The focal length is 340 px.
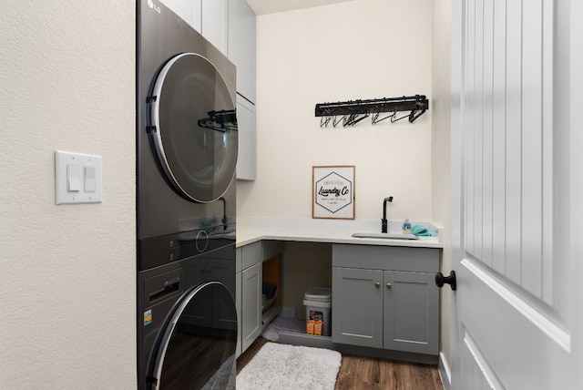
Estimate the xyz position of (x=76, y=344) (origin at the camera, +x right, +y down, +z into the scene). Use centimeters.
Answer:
(-52, 36, 81)

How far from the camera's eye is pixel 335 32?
3072 millimetres

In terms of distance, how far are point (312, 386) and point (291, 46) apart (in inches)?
111

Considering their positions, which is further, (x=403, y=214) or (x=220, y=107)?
(x=403, y=214)

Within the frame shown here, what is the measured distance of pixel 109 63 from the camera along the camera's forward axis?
90 cm

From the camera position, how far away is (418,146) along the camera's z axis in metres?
2.83

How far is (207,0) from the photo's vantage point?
2178mm

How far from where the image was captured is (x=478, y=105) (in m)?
0.77

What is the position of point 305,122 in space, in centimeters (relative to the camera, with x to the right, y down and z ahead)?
(13, -68, 314)

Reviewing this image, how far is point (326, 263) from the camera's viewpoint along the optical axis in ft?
10.2

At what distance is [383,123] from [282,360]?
205cm

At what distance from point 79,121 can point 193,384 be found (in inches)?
38.1

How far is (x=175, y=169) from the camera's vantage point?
1099 mm

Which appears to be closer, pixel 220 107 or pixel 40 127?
pixel 40 127

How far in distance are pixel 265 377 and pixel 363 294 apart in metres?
0.84

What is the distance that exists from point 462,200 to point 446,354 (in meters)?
1.50

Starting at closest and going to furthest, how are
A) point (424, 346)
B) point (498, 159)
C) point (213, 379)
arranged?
point (498, 159) → point (213, 379) → point (424, 346)

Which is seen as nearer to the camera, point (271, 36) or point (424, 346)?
point (424, 346)

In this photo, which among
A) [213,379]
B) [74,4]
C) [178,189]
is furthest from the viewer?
[213,379]

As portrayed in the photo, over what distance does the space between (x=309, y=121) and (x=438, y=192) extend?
52.6 inches

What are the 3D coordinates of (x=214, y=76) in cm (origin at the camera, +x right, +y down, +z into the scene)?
(-32, -49, 138)

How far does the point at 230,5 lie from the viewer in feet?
8.66

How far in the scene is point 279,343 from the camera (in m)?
2.56
